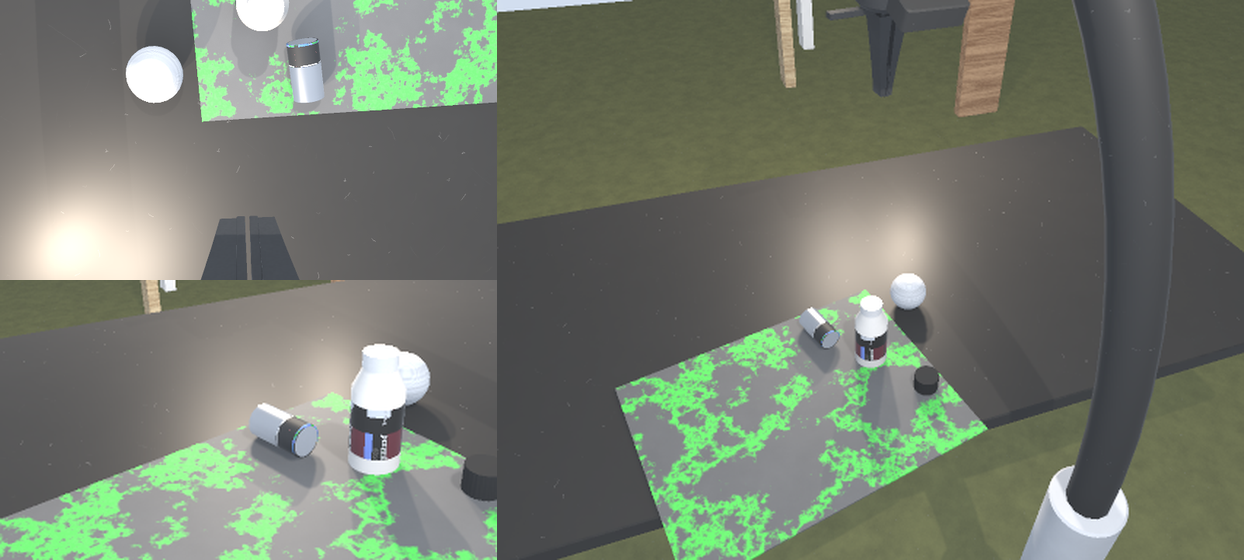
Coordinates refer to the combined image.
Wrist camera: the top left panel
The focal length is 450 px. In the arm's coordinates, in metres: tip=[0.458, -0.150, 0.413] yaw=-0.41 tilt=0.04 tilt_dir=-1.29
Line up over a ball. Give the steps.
Ball: pixel (153, 74)
Where the gripper would land: (231, 30)
Gap right in the image ≈ -0.076 m
Gap up in the image ≈ -0.032 m
Image right, in the arm's axes = (cos(yaw), sin(yaw)) = (cos(-0.41), sin(-0.41)) = (0.917, -0.399)
Image up, in the arm's axes = (-sin(yaw), cos(yaw)) = (0.399, 0.917)
Move = gap right × image right + gap up × image up = -0.076 × (0.917, -0.399) + (-0.032) × (0.399, 0.917) = (-0.082, 0.001) m
Target = tip + move = (0.458, -0.150) + (-0.082, 0.001) = (0.376, -0.149) m
Length of the move = √((-0.082)² + 0.001²) = 0.082 m
Lined up to begin with (within 0.02 m)? 0.082 ≥ 0.02, so no
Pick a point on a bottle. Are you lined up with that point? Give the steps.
Bottle: pixel (262, 13)
Where the gripper would land: (231, 30)
Gap right in the image ≈ 0.024 m
Gap up in the image ≈ 0.027 m
Image right, in the arm's axes = (cos(yaw), sin(yaw)) = (cos(-0.41), sin(-0.41)) = (0.917, -0.399)
Image up, in the arm's axes = (-sin(yaw), cos(yaw)) = (0.399, 0.917)
Move = gap right × image right + gap up × image up = 0.024 × (0.917, -0.399) + 0.027 × (0.399, 0.917) = (0.033, 0.015) m
Target = tip + move = (0.458, -0.150) + (0.033, 0.015) = (0.491, -0.135) m
Length of the move = √(0.033² + 0.015²) = 0.036 m
Lined up (within 0.02 m)? 0.036 ≥ 0.02, so no
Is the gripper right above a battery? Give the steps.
Battery: pixel (305, 70)
Where the gripper would land: (231, 30)
Gap right in the image ≈ 0.073 m
Gap up in the image ≈ -0.038 m
Image right, in the arm's axes = (cos(yaw), sin(yaw)) = (cos(-0.41), sin(-0.41)) = (0.917, -0.399)
Image up, in the arm's axes = (-sin(yaw), cos(yaw)) = (0.399, 0.917)
Move = gap right × image right + gap up × image up = 0.073 × (0.917, -0.399) + (-0.038) × (0.399, 0.917) = (0.052, -0.064) m
Target = tip + move = (0.458, -0.150) + (0.052, -0.064) = (0.510, -0.214) m
Length of the move = √(0.052² + (-0.064)²) = 0.082 m
Lined up (within 0.02 m)? 0.082 ≥ 0.02, so no
